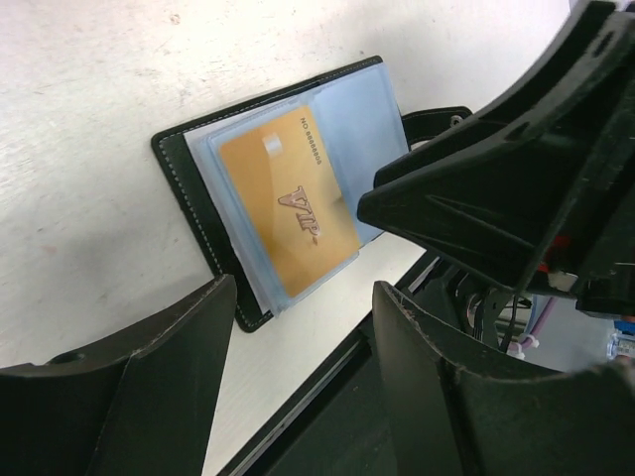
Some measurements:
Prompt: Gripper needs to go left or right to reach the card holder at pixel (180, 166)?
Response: Left

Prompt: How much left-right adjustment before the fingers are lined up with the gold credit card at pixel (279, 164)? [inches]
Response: Left: 0.5 in

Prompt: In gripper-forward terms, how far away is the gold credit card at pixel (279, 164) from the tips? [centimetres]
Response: Roughly 6.9 cm

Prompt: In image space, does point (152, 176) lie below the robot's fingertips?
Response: No

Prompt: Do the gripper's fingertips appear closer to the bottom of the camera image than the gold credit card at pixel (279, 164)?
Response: Yes

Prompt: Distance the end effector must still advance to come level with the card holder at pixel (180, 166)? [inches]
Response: Roughly 2.0 in

